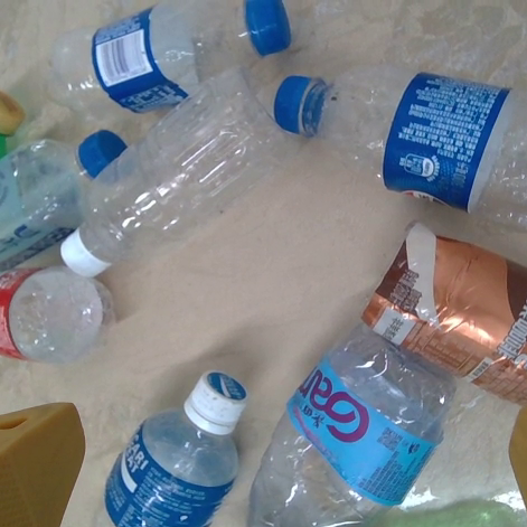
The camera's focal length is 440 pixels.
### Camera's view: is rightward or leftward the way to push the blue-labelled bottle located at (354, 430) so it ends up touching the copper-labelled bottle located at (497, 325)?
Rightward.

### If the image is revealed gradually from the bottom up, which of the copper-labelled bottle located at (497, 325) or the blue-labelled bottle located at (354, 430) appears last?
The copper-labelled bottle.

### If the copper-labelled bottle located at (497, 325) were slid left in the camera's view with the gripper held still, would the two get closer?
Yes.

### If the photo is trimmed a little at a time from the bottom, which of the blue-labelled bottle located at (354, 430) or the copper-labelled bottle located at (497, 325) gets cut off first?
The blue-labelled bottle.

